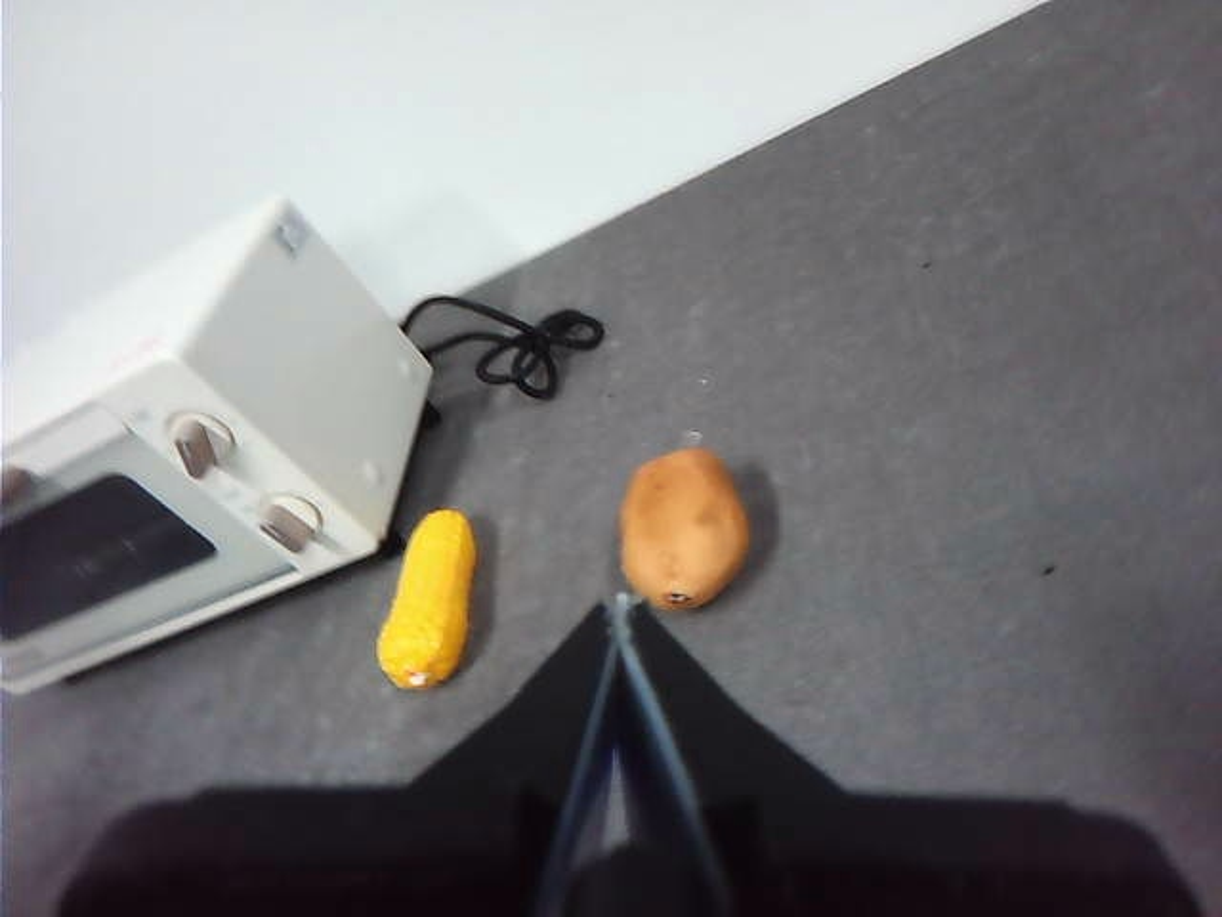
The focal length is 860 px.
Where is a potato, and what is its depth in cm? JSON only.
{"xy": [684, 528], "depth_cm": 40.7}
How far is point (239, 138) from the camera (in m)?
0.775
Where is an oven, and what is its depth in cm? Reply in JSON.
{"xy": [210, 440], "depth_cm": 49.8}
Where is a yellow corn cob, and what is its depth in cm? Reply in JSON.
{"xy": [428, 597], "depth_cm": 48.8}
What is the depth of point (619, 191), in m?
0.809
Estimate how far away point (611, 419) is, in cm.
58.9
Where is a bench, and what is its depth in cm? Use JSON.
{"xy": [955, 384], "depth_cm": 45.4}
